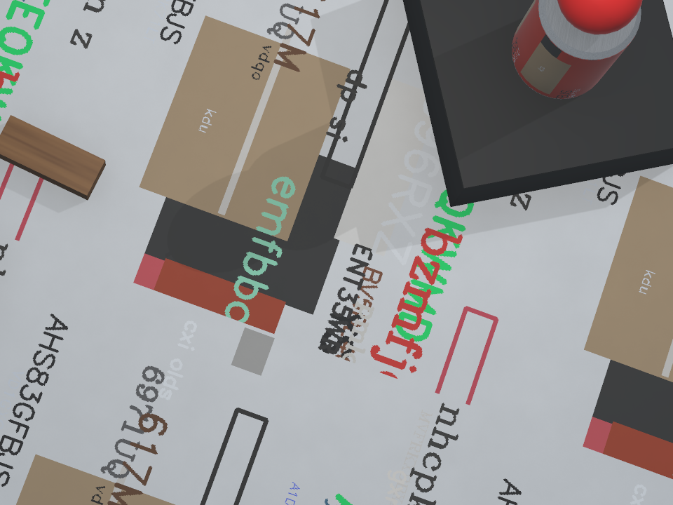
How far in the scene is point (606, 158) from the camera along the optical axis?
139.9 cm

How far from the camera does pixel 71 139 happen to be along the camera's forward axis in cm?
142.7

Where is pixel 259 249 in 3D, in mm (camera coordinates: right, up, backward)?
(-59, 2, -1425)

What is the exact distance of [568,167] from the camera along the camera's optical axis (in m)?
1.395

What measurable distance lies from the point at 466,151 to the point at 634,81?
0.470 feet

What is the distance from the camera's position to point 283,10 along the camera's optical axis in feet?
4.800

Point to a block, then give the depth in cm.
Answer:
(50, 158), 140.6 cm

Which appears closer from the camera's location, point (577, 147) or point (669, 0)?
point (577, 147)

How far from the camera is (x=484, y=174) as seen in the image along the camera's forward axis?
4.554 ft

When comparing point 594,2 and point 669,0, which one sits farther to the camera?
point 669,0

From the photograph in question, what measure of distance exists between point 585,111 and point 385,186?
165 millimetres

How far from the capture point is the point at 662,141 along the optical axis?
140.6 cm

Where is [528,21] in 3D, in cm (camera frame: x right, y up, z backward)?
(14.0, 16.8, -133.9)

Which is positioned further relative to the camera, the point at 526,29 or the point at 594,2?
the point at 526,29

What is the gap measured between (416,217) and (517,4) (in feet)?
0.597

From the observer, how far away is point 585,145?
140.0cm

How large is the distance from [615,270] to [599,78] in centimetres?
16.2

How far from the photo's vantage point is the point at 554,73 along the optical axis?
1.348m
